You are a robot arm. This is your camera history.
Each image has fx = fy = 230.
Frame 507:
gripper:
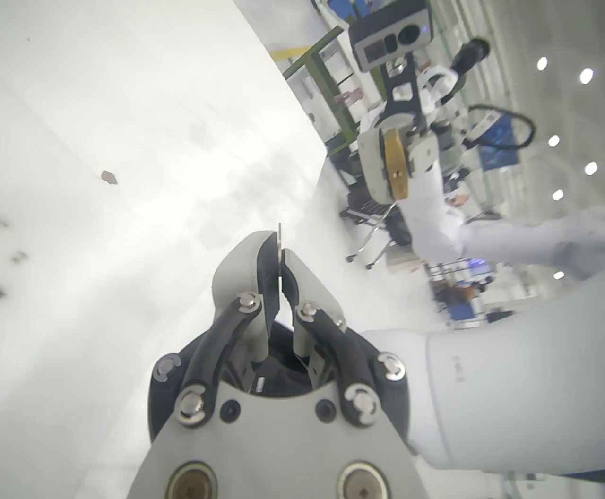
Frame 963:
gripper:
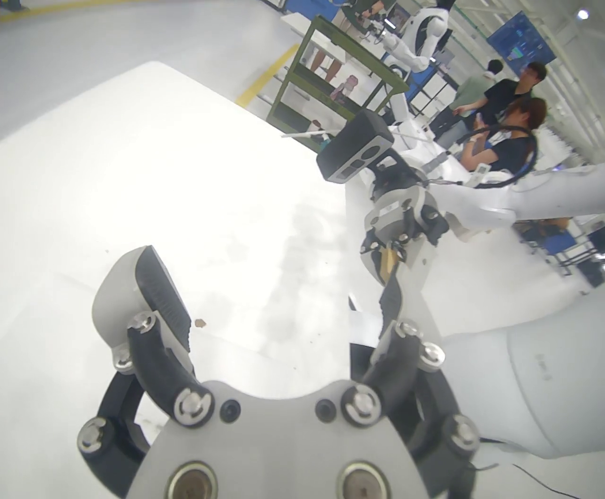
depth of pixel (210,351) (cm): 27
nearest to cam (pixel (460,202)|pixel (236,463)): pixel (236,463)
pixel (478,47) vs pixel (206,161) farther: pixel (478,47)
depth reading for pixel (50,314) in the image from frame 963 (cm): 21
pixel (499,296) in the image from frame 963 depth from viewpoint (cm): 244
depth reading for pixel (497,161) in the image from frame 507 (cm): 421
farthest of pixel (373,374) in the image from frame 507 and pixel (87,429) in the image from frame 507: pixel (87,429) in the image from frame 507
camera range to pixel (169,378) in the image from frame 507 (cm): 7
